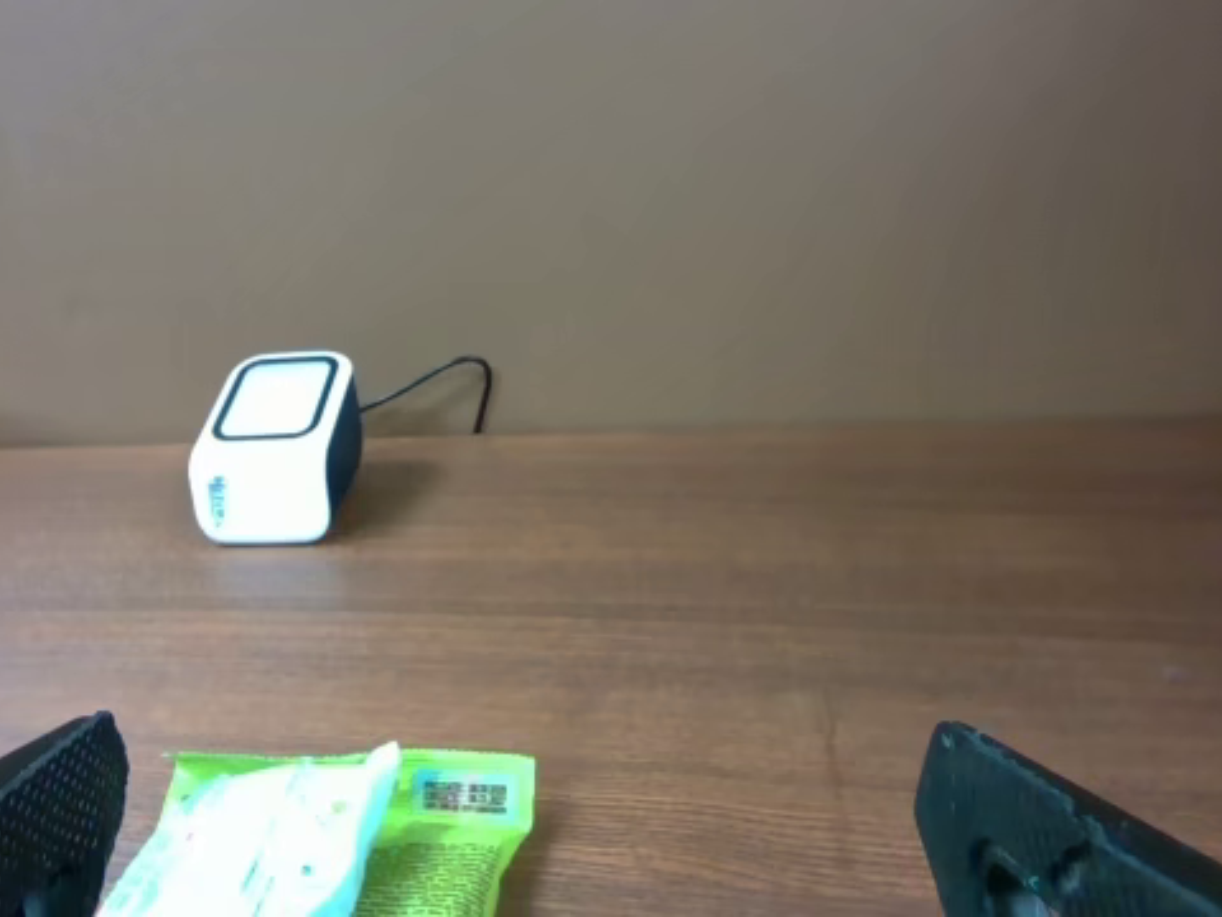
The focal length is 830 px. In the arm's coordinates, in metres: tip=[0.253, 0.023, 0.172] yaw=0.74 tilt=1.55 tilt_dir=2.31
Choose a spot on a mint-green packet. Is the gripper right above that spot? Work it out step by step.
Mint-green packet: at (459, 818)
Going straight down, the gripper lands: below the image
Offset right in the image ≈ -0.037 m
Offset up in the image ≈ 0.141 m
Image right, in the arm's axes = (cos(yaw), sin(yaw)) = (cos(0.74), sin(0.74)) = (0.738, 0.674)
Image up, in the arm's axes = (-sin(yaw), cos(yaw)) = (-0.674, 0.738)
Move = offset right × image right + offset up × image up = -0.037 × (0.738, 0.674) + 0.141 × (-0.674, 0.738) = (-0.122, 0.079) m
New position = tip + move = (0.253, 0.023) + (-0.122, 0.079) = (0.131, 0.102) m
Distance to move = √((-0.122)² + 0.079²) = 0.145 m
Lined up (within 0.02 m)? 0.145 ≥ 0.02, so no
